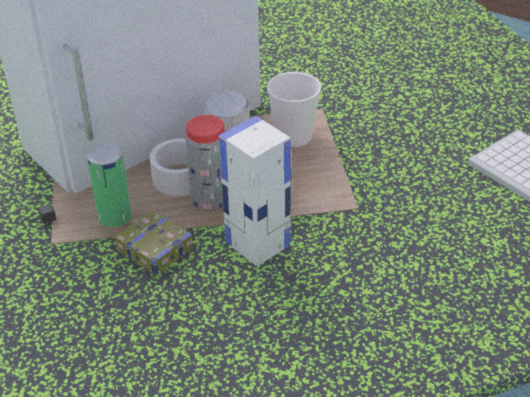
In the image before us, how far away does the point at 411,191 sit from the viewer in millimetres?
1475

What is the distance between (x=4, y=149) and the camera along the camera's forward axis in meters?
1.581

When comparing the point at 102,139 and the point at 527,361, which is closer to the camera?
the point at 527,361

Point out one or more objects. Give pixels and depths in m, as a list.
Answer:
- block [46,213]: 1.414 m
- jar [204,161]: 1.372 m

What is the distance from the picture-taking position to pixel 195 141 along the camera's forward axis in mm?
1354

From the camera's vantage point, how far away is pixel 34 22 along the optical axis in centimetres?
128.1

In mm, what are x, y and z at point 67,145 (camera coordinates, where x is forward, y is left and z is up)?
(1415, 311, 83)

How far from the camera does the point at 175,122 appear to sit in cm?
154.2

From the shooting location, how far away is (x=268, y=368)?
3.937ft

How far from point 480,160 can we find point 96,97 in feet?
2.105

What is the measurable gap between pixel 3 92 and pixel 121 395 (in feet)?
2.569

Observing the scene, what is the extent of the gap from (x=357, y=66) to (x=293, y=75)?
25.1cm

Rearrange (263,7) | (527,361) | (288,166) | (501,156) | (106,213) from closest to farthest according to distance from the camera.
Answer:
(527,361) < (288,166) < (106,213) < (501,156) < (263,7)

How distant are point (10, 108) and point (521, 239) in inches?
37.27

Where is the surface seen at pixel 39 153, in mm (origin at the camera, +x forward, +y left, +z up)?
(1516, 381, 76)

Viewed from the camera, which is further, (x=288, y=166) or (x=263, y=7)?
(x=263, y=7)

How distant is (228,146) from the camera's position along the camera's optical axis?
4.108ft

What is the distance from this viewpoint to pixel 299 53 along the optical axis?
1.811 m
